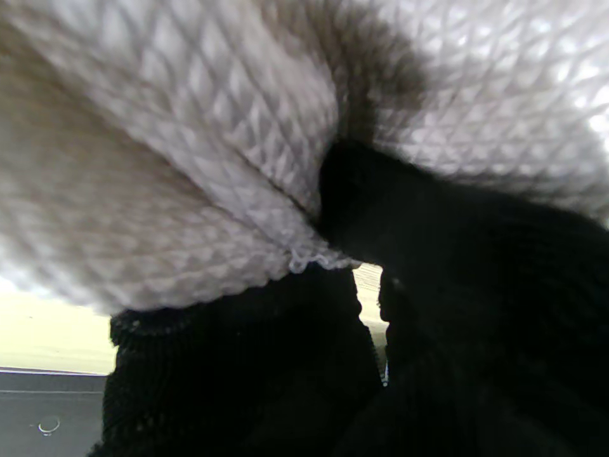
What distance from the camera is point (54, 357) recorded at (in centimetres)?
32.0

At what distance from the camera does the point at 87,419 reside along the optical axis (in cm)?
48.0

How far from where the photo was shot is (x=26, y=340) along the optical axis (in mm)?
264

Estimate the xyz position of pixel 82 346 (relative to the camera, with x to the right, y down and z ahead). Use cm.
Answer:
(-17.4, 9.3, 27.9)

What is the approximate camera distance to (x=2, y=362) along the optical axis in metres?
0.339

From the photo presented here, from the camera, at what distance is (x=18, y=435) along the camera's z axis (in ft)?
1.449

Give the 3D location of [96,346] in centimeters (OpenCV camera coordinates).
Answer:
(-16.3, 9.3, 27.9)

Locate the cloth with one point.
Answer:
(162, 159)

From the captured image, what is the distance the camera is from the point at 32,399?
1.518 feet

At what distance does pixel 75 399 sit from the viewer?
485 millimetres

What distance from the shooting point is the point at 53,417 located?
1.529ft
